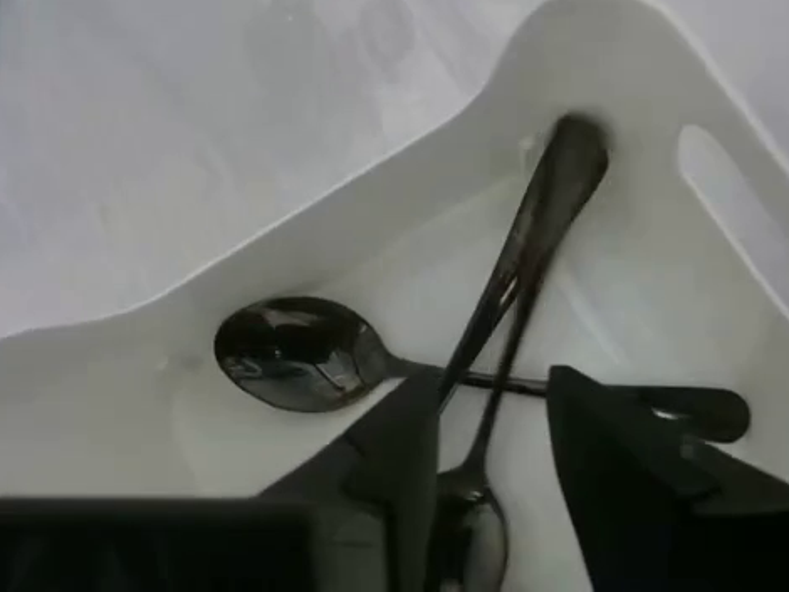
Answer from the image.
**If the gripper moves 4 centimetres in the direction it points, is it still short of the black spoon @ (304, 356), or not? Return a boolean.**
true

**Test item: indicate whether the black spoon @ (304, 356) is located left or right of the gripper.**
left

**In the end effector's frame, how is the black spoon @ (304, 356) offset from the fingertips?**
left by 5.3 centimetres; down by 2.3 centimetres; forward by 5.7 centimetres

